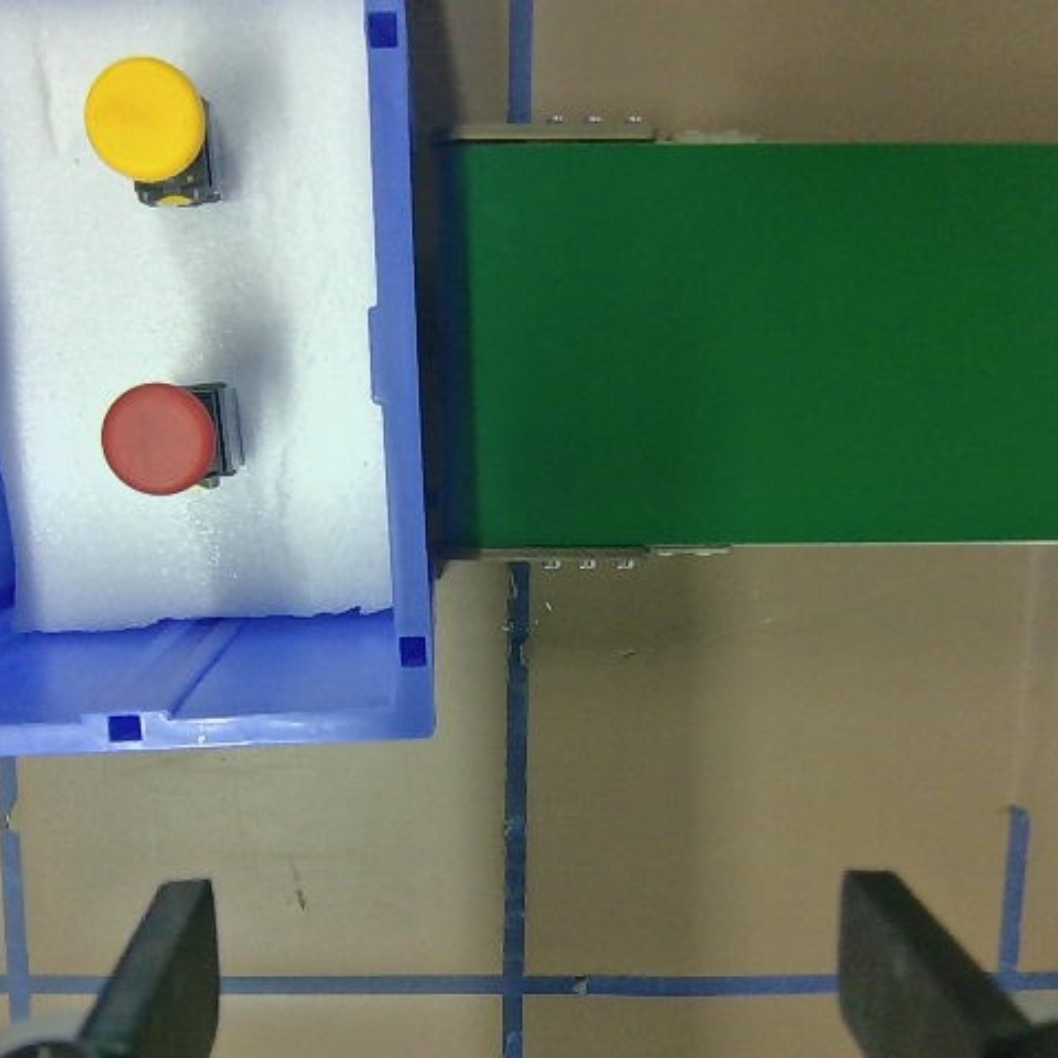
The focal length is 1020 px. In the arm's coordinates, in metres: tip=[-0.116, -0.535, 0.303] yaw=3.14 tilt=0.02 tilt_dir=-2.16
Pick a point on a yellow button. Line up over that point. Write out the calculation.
Yellow button: at (148, 126)
Spot straight below the gripper: (466, 592)
Offset right in the image ~ -0.102 m
Offset up in the image ~ 0.174 m
Image right, in the arm's axes = (cos(yaw), sin(yaw)) = (cos(3.14), sin(3.14)) = (-1.000, 0.002)
Image up, in the arm's axes = (-sin(yaw), cos(yaw)) = (-0.002, -1.000)
Move = offset right * image right + offset up * image up = -0.102 * (-1.000, 0.002) + 0.174 * (-0.002, -1.000) = (0.102, -0.174) m
New position = tip + move = (-0.116, -0.535) + (0.102, -0.174) = (-0.014, -0.709) m
Length of the move = sqrt(0.102**2 + (-0.174)**2) = 0.202 m
Lined up to begin with (within 0.02 m)? 0.202 >= 0.02, so no
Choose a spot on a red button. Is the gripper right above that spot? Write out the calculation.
Red button: at (157, 430)
Spot straight below the gripper: (466, 592)
Offset right in the image ~ -0.105 m
Offset up in the image ~ 0.076 m
Image right, in the arm's axes = (cos(yaw), sin(yaw)) = (cos(3.14), sin(3.14)) = (-1.000, 0.002)
Image up, in the arm's axes = (-sin(yaw), cos(yaw)) = (-0.002, -1.000)
Move = offset right * image right + offset up * image up = -0.105 * (-1.000, 0.002) + 0.076 * (-0.002, -1.000) = (0.105, -0.076) m
New position = tip + move = (-0.116, -0.535) + (0.105, -0.076) = (-0.011, -0.611) m
Length of the move = sqrt(0.105**2 + (-0.076)**2) = 0.130 m
Lined up (within 0.02 m)? 0.130 >= 0.02, so no
